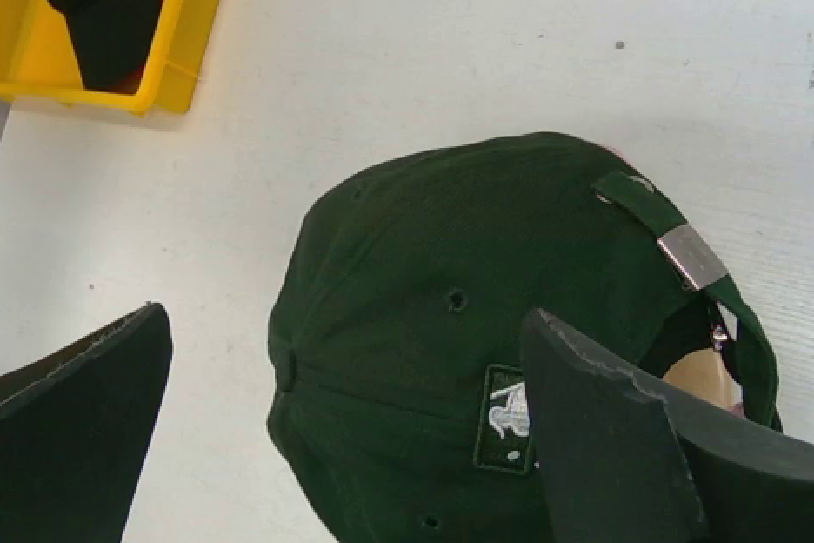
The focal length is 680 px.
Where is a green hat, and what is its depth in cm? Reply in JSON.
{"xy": [425, 258], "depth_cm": 21.3}
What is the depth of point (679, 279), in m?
0.215
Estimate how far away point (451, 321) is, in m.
0.205
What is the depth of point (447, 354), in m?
0.202
